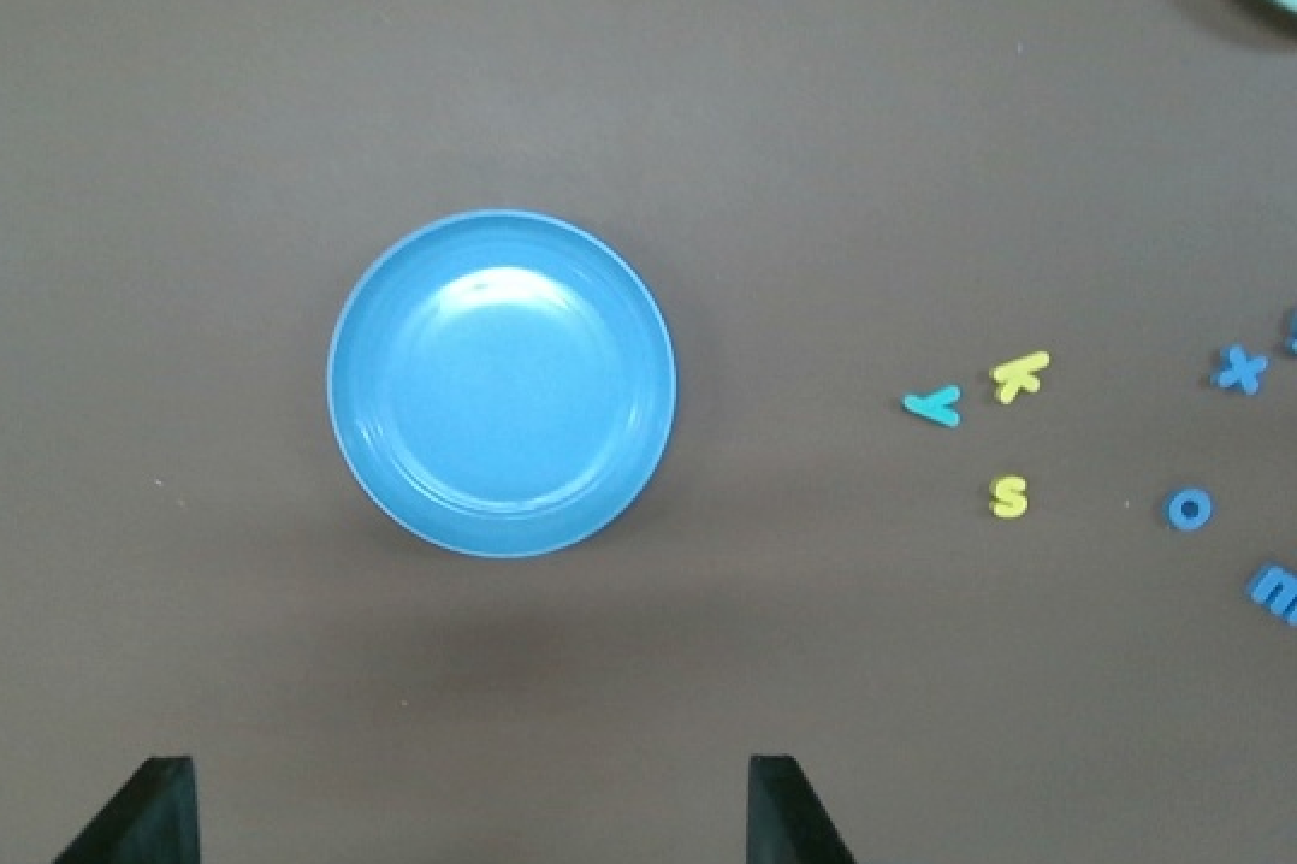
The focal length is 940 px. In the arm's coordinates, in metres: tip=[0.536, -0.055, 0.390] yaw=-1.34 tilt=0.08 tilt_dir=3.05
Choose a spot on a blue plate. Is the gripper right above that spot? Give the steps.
Blue plate: pixel (504, 367)
Spot straight below the gripper: (533, 422)
Gap right in the image: about -0.017 m
Gap up in the image: about 0.033 m
Image right, in the arm's axes = (cos(yaw), sin(yaw)) = (cos(-1.34), sin(-1.34)) = (0.229, -0.973)
Image up, in the arm's axes = (-sin(yaw), cos(yaw)) = (0.973, 0.229)
Move = gap right * image right + gap up * image up = -0.017 * (0.229, -0.973) + 0.033 * (0.973, 0.229) = (0.028, 0.024) m
Target = tip + move = (0.536, -0.055) + (0.028, 0.024) = (0.564, -0.031) m
Length of the move = sqrt(0.028^2 + 0.024^2) = 0.037 m
Lined up (within 0.02 m)? 0.037 >= 0.02, so no
